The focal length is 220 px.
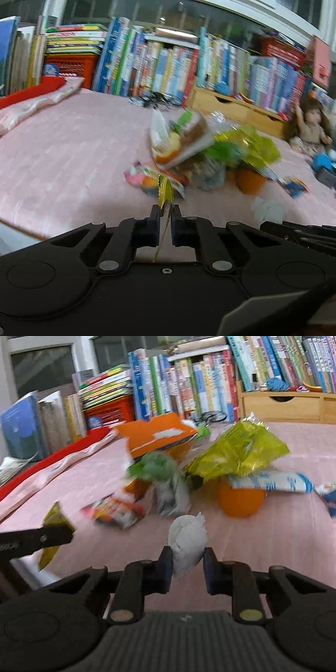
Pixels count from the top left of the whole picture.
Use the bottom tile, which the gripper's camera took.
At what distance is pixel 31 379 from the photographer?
721 mm

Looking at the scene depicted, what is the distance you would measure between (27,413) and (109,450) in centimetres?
30.5

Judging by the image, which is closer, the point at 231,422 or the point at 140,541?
the point at 140,541

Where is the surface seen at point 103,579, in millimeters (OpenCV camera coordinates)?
(-26, 31, 84)

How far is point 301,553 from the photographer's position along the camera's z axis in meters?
0.169

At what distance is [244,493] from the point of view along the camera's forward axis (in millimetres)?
216

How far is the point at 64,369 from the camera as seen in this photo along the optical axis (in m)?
0.863

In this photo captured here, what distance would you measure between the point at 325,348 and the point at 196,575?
676mm

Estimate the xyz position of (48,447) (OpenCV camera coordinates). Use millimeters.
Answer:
(-396, -181, 638)

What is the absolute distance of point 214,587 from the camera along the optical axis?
0.277 feet

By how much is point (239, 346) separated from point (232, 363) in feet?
0.223

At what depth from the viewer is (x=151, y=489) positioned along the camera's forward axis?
0.263 meters

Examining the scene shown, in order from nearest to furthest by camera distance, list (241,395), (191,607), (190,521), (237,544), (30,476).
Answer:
(190,521) → (191,607) → (237,544) → (30,476) → (241,395)

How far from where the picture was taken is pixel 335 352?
38.2cm

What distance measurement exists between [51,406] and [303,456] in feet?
2.514

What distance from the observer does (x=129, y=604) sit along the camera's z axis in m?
0.064

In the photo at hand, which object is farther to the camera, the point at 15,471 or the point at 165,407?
the point at 165,407
